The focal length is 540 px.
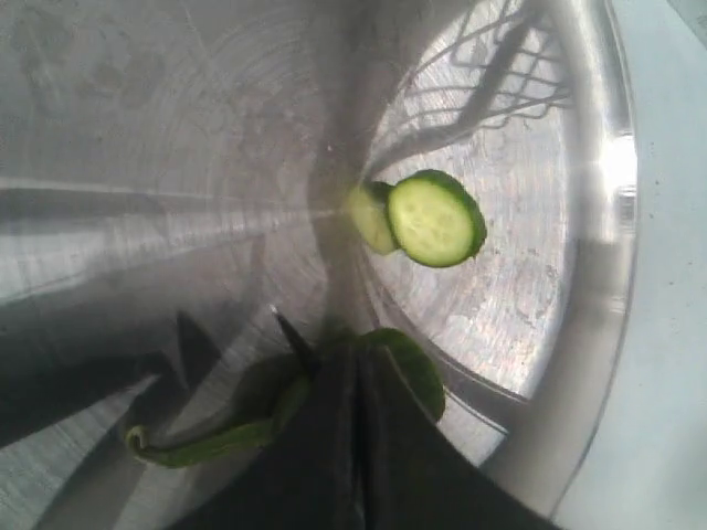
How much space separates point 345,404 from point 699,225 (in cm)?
26.9

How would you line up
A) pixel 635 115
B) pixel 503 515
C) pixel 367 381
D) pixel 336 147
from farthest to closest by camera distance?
pixel 635 115
pixel 336 147
pixel 367 381
pixel 503 515

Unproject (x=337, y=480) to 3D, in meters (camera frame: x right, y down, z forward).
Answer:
(-0.002, 0.030, 0.069)

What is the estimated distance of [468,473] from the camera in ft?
0.23

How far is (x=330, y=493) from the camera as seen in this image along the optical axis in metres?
0.07

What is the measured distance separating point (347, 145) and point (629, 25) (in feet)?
0.54

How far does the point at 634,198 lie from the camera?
9.71 inches

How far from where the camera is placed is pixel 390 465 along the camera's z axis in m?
0.07

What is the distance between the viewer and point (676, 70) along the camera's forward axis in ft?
0.88

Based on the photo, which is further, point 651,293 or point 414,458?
point 651,293

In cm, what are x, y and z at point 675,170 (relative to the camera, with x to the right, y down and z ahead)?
(15.8, -3.4, 26.9)

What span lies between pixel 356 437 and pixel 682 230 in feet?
0.82

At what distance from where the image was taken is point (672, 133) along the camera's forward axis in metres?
0.27

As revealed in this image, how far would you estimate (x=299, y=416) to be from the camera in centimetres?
8.5

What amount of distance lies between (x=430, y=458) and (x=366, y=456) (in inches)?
0.69

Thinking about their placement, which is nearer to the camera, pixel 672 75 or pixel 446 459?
pixel 446 459

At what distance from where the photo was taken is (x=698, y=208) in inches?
11.17

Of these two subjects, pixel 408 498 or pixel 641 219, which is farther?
pixel 641 219

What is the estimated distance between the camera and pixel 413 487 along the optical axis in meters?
0.07

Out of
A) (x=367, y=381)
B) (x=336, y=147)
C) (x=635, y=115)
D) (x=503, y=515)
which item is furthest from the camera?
(x=635, y=115)

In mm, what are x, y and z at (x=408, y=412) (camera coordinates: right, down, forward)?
(9, 27, 87)

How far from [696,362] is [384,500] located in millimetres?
282
